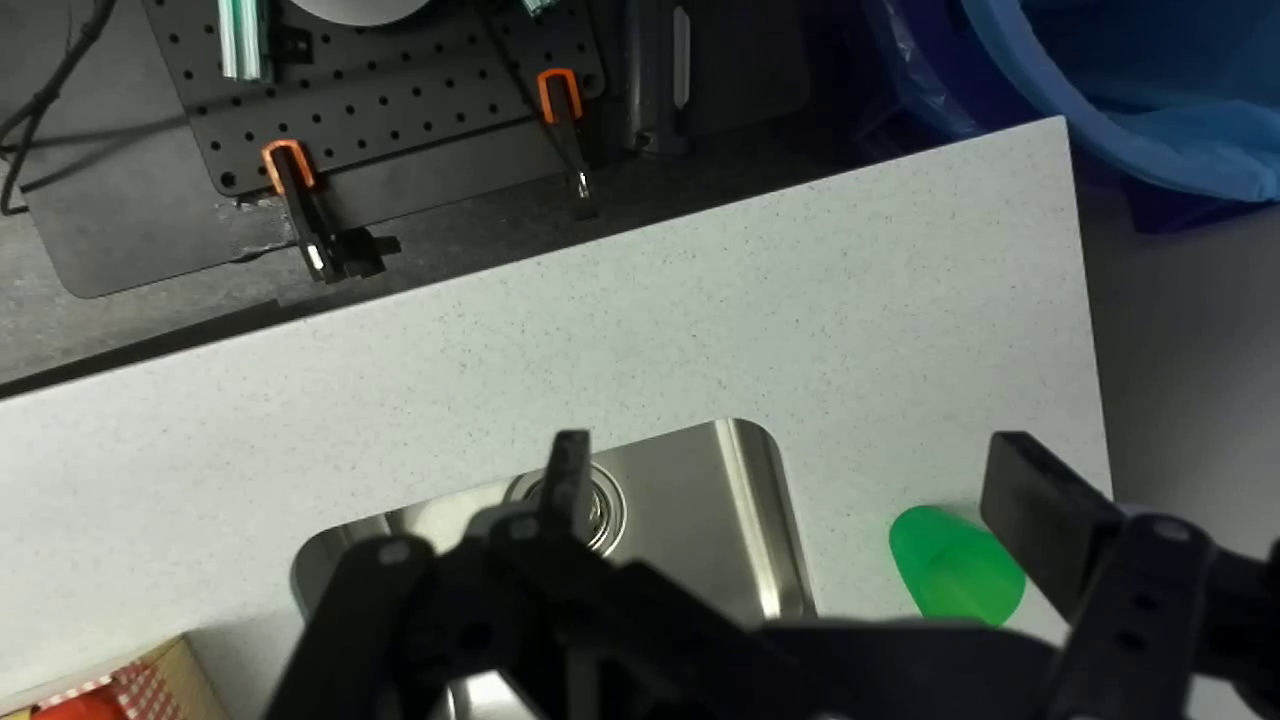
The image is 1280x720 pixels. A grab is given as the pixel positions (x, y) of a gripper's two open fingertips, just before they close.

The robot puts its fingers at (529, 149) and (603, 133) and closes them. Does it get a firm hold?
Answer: Yes

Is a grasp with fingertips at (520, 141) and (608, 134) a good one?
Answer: Yes

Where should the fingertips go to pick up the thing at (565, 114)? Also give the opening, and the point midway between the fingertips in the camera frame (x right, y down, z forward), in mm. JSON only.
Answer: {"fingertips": [[538, 142], [593, 135]], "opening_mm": 43, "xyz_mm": [-60, -176, 576]}

